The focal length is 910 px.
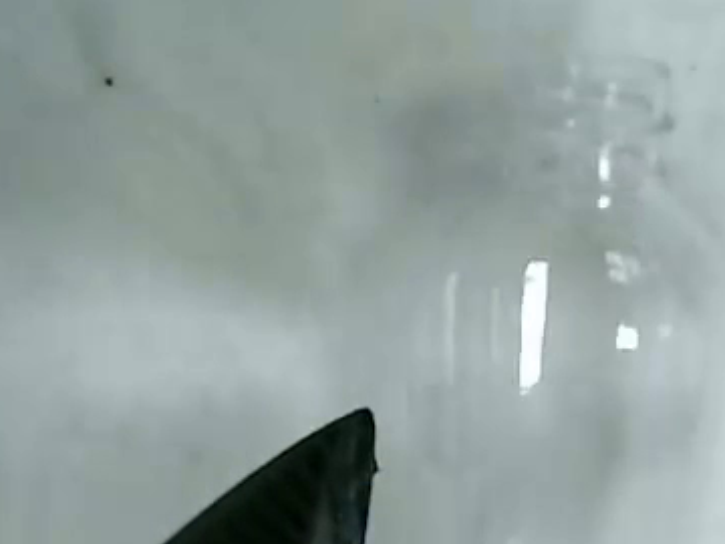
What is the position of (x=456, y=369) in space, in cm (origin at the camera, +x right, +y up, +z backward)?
(1.6, -1.7, -15.7)

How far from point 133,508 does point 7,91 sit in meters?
0.075

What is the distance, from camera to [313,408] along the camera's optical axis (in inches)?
6.36

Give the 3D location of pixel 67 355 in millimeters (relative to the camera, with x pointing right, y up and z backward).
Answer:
(-50, -15, -162)

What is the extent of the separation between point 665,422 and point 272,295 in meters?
0.073

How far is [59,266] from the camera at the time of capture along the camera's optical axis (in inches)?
6.21

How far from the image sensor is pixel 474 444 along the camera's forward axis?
16.1 cm

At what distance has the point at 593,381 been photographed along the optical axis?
154mm

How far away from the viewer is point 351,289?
154 millimetres

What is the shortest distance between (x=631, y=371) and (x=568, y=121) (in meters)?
0.044

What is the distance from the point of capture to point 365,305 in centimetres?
15.5

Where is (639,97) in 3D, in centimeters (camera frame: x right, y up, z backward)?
(4.3, 2.7, -14.1)

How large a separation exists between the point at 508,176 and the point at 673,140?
0.027 metres

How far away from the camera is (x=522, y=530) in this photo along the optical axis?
0.541 feet

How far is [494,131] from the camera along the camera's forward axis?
14.5 centimetres

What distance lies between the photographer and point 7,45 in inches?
5.84

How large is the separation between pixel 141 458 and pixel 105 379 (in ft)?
0.053
